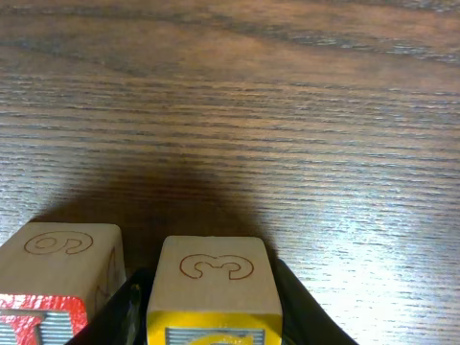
(1) whats the distance to the yellow-edged block at (206, 273) from the gripper fingers
(A) 1.8 centimetres (B) 3.4 centimetres
Solution: (A) 1.8 centimetres
(2) How much should the claw move across and up or down to aim at the red-edged block at (53, 258)?
(A) right by 3.6 centimetres, then up by 1.9 centimetres (B) left by 3.6 centimetres, then up by 1.9 centimetres
Solution: (B) left by 3.6 centimetres, then up by 1.9 centimetres
